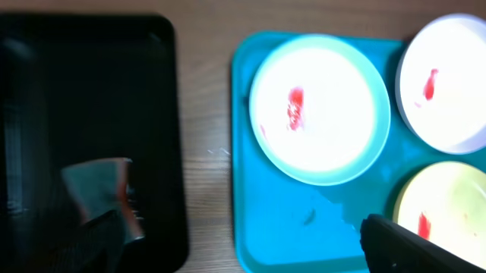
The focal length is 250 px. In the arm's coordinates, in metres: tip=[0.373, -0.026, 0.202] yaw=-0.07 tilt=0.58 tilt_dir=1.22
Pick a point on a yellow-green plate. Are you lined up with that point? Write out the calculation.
Yellow-green plate: at (439, 211)
Spot straight below the gripper: (213, 181)
Error right in the picture ≈ 0.314 m
Error up in the picture ≈ -0.043 m
Picture right, in the arm's axes = (cos(yaw), sin(yaw)) = (cos(-0.07), sin(-0.07)) = (0.998, -0.070)
Picture up, in the arm's axes = (-sin(yaw), cos(yaw)) = (0.070, 0.998)
Move = error right * picture right + error up * picture up = 0.314 * (0.998, -0.070) + (-0.043) * (0.070, 0.998) = (0.310, -0.065) m
New position = tip + move = (0.373, -0.026) + (0.310, -0.065) = (0.683, -0.091) m
Distance to move = sqrt(0.310^2 + (-0.065)^2) = 0.317 m
Lined up (within 0.02 m)? 0.317 >= 0.02, so no
